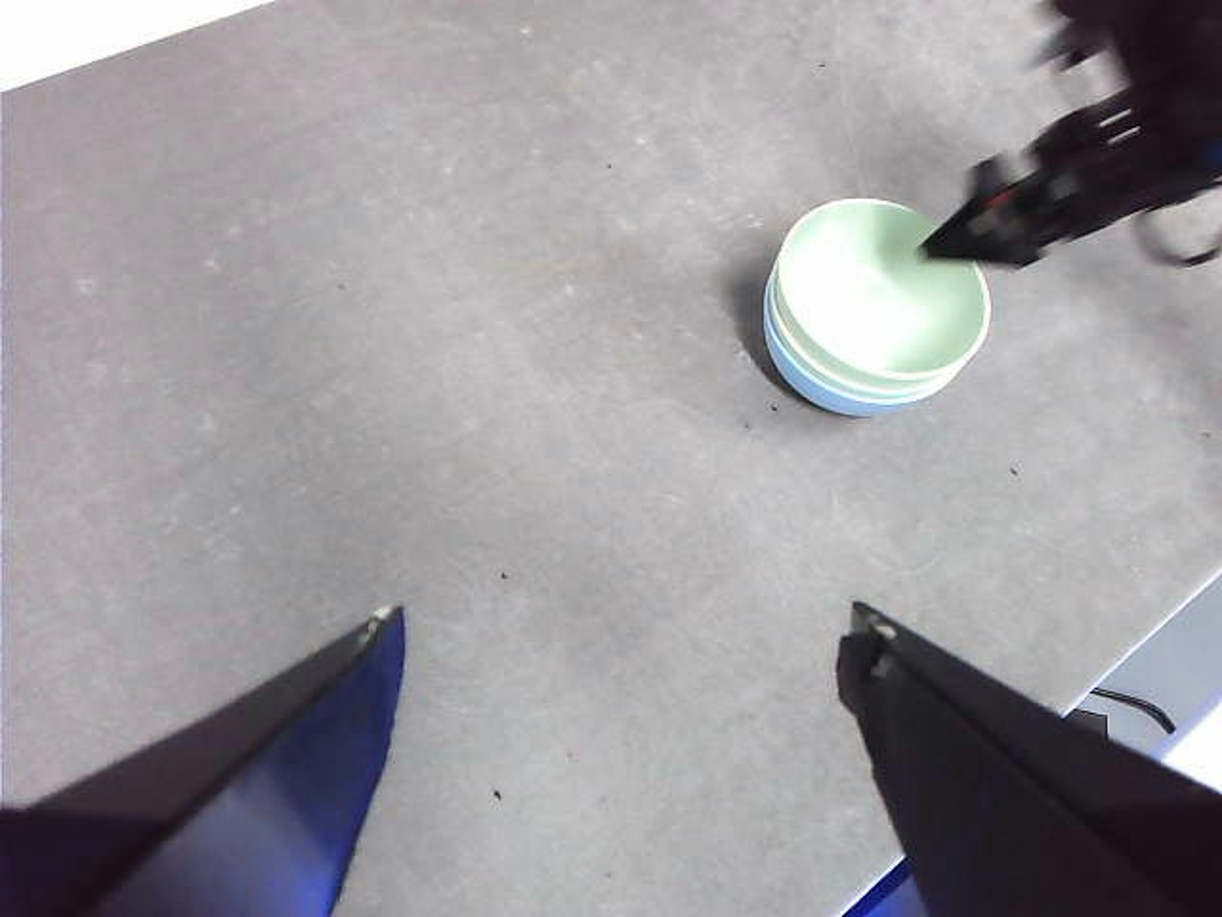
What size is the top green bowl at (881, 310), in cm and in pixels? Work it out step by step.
Actual size ≈ 13.9 cm
Edges: (802, 219), (954, 371)
Apparent size = sqrt((954 - 802)^2 + (371 - 219)^2) = 215 px
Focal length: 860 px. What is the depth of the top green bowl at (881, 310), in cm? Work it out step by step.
Depth = focal length * actual size / apparent size = 860 * 13.9 / 215 = 55.6 cm
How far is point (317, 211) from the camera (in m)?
0.64
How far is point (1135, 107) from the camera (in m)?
0.40
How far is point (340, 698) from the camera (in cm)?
10.5
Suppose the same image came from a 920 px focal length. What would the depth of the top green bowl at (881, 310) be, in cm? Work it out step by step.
Depth = focal length * actual size / apparent size = 920 * 13.9 / 215 = 59.5 cm
